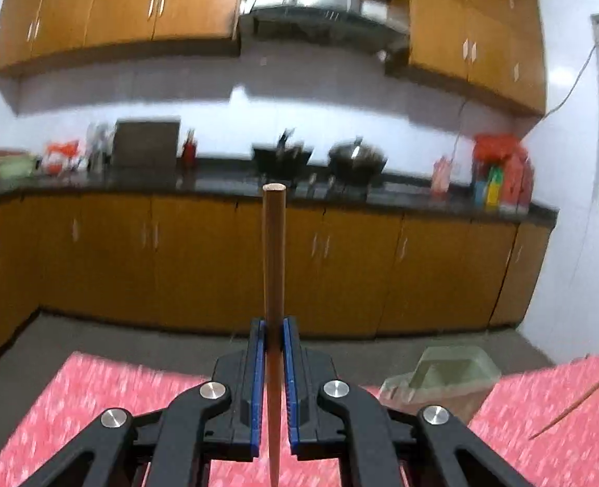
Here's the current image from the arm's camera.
camera-to-spot at pixel (324, 108) distance: 6 feet
line length the spot at pixel (466, 256) to the spot at pixel (325, 31): 5 feet
camera depth of the spot at pixel (51, 305): 5 feet
